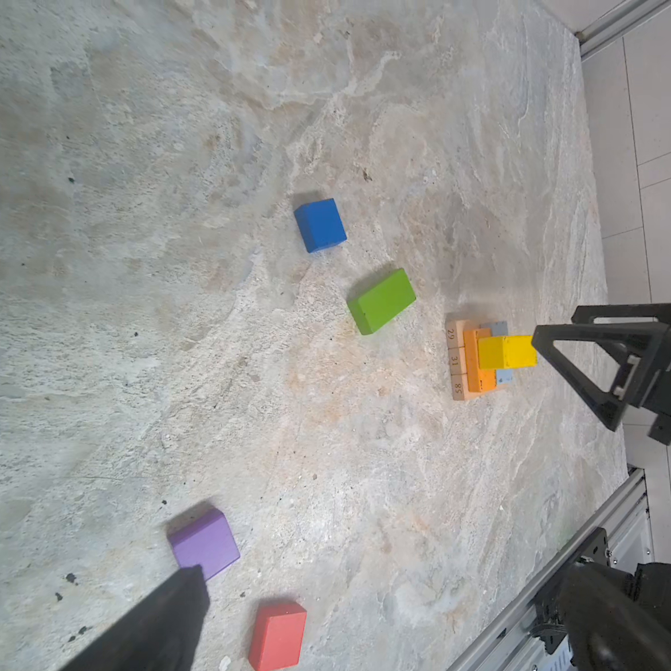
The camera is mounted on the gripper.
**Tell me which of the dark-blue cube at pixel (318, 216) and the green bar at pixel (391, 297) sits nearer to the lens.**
dark-blue cube

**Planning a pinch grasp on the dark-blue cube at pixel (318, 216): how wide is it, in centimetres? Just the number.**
3.1

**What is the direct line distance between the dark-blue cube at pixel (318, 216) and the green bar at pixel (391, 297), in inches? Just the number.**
3.3

